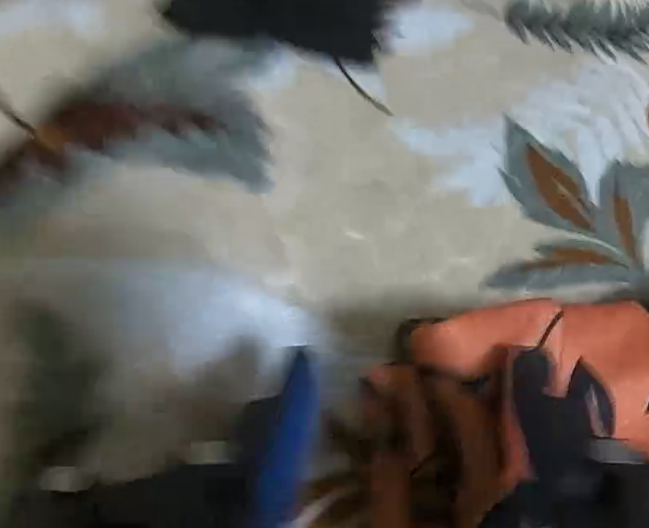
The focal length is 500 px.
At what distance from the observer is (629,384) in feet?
0.400

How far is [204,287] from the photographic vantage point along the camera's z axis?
14.5 cm

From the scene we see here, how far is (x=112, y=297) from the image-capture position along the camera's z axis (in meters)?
0.126

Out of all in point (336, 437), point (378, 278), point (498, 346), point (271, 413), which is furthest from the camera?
point (378, 278)

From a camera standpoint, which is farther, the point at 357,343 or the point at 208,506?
the point at 357,343

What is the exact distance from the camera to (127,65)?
0.677 feet

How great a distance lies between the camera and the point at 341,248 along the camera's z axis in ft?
0.616

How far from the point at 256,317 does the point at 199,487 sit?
8.4cm

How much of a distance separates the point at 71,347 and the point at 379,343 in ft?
0.342

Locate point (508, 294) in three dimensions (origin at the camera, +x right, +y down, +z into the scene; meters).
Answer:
(0.076, 0.013, 0.195)

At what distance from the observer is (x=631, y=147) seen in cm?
26.1

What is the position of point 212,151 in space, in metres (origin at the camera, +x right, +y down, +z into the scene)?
(-0.040, -0.039, 0.169)

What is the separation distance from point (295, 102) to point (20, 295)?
13.9 cm

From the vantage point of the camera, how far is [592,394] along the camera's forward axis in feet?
0.388

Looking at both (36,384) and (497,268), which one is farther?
(497,268)

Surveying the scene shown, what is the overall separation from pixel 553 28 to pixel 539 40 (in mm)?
29

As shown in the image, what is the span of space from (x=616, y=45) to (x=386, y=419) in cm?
34.6

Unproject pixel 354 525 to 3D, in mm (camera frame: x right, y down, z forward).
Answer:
(7, 85, 144)

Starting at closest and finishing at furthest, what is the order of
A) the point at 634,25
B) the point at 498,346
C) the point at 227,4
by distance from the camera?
1. the point at 498,346
2. the point at 227,4
3. the point at 634,25

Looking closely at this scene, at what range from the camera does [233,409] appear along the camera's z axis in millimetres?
141

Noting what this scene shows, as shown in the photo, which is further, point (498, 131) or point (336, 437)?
point (498, 131)

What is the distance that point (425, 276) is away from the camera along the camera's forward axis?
0.191 m

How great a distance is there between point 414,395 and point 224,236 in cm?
7.7
